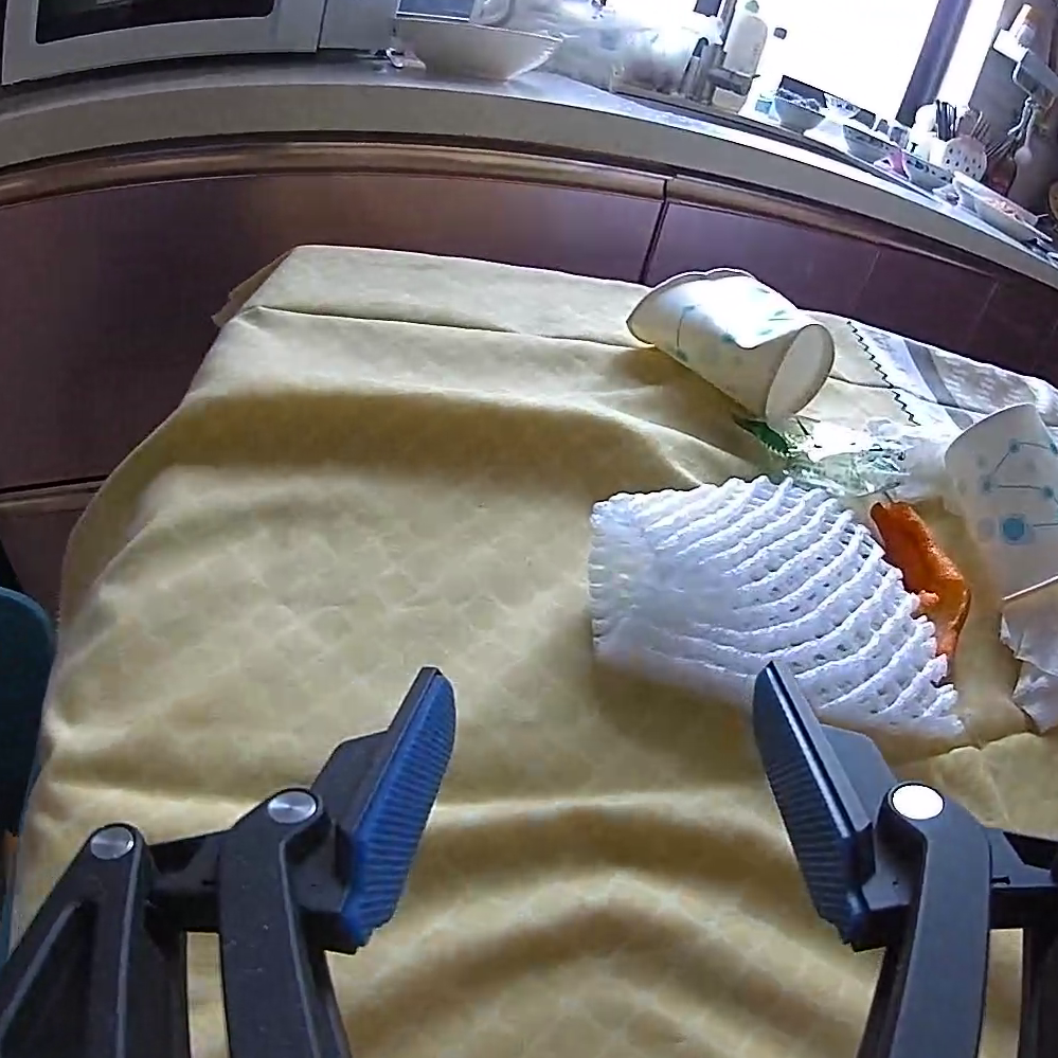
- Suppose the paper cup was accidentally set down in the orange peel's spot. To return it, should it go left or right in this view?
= left
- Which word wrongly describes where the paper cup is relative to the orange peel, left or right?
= right
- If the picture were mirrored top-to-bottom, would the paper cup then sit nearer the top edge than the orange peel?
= no
